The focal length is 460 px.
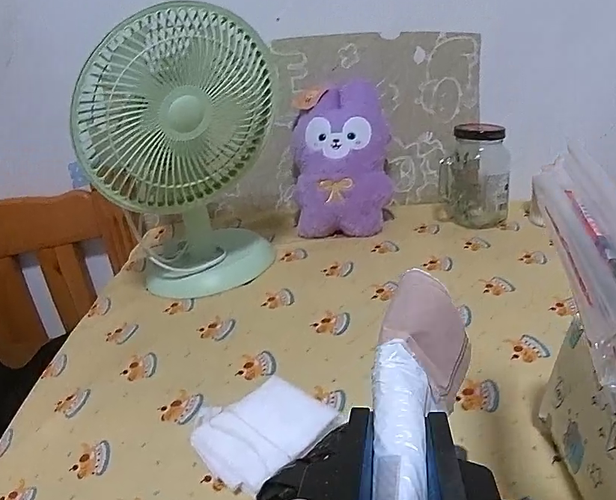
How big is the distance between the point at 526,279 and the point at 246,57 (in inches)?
14.90

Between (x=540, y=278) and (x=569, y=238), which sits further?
(x=540, y=278)

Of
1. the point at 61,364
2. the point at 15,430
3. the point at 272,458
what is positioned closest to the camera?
the point at 272,458

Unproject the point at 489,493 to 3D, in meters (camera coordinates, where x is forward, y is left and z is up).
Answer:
(0.075, -0.034, -0.047)

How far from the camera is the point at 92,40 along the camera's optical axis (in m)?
0.63

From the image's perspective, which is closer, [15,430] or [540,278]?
[15,430]

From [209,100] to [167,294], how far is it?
236 mm

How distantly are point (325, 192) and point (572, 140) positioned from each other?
1.410ft

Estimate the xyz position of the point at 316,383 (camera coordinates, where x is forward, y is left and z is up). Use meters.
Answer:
(0.356, -0.006, -0.106)

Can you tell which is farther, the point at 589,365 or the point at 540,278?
the point at 540,278

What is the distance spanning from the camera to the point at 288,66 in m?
0.65

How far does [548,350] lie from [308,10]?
558 mm

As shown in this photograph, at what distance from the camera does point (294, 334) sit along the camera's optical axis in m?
0.43

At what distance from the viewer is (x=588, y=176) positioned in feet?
0.48

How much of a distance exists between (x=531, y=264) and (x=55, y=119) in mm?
758

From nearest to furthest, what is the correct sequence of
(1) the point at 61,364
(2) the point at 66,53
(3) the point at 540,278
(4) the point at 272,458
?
1. (4) the point at 272,458
2. (1) the point at 61,364
3. (3) the point at 540,278
4. (2) the point at 66,53

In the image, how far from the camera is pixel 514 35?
609 millimetres

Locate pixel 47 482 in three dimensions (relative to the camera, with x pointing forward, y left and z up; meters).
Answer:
(0.280, 0.210, -0.165)

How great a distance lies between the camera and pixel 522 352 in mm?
351

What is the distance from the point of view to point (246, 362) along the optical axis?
394 millimetres

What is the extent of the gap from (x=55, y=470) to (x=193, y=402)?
0.13 meters

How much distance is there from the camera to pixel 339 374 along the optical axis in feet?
1.20

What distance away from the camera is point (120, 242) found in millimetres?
732
